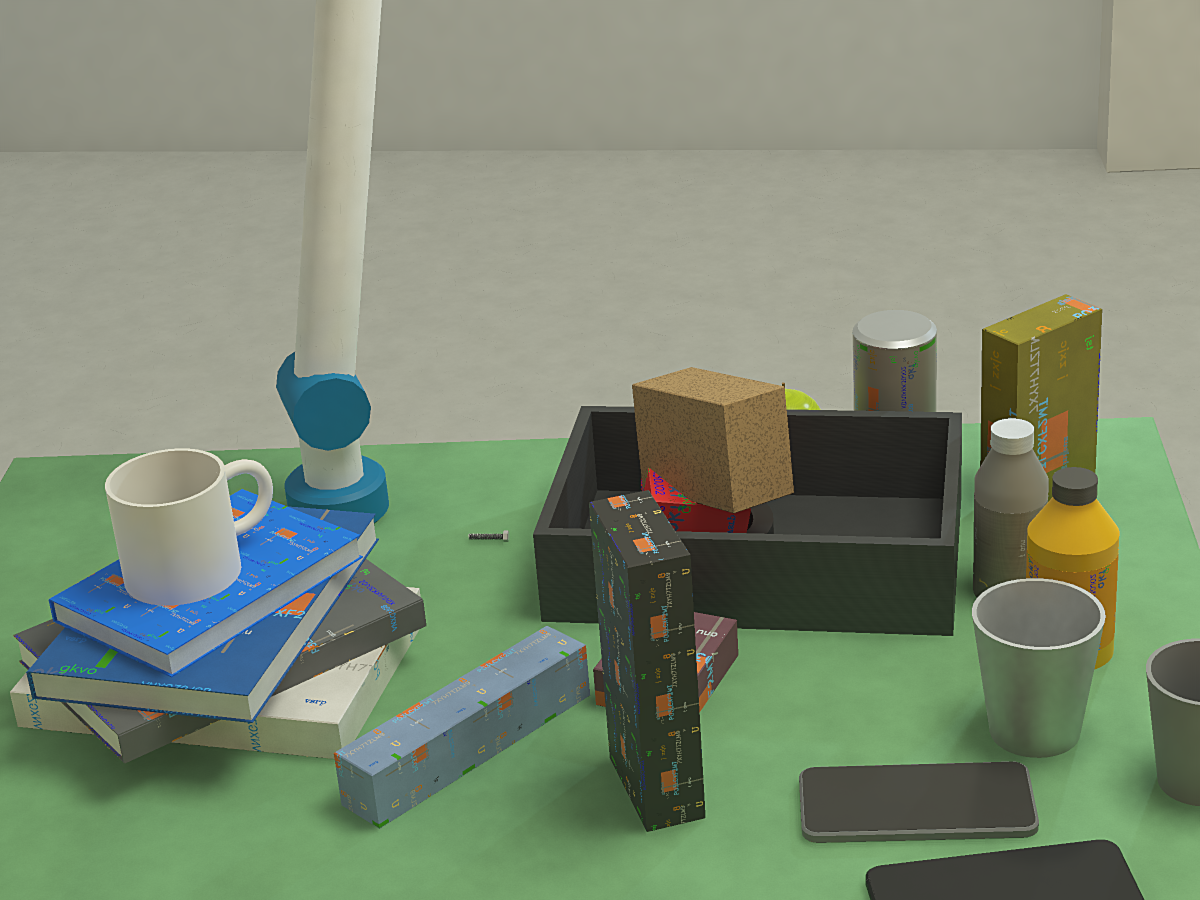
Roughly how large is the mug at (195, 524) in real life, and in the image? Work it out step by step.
Real span ≈ 10.8 cm
Opposite edges: (181, 448), (210, 596)
Span in pixels = √((210 − 181)² + (596 − 448)²) = 151 px
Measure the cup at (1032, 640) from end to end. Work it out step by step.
Real span ≈ 11.6 cm
Opposite edges: (1009, 751), (1046, 579)
Span in pixels = √((1046 − 1009)² + (751 − 579)²) = 176 px
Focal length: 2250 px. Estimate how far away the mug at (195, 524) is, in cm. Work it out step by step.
Depth = focal length × real span / span in pixels = 2250 × 10.8 / 151 = 160.9 cm
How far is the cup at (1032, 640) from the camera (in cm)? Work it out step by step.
Depth = focal length × real span / span in pixels = 2250 × 11.6 / 176 = 148.3 cm
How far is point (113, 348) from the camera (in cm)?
427.6
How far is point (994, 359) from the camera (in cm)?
168.6
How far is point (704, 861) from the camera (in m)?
1.399
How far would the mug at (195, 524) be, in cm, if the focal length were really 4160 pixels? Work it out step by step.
Depth = focal length × real span / span in pixels = 4160 × 10.8 / 151 = 297.5 cm
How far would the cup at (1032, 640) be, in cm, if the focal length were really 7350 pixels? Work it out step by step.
Depth = focal length × real span / span in pixels = 7350 × 11.6 / 176 = 484.4 cm
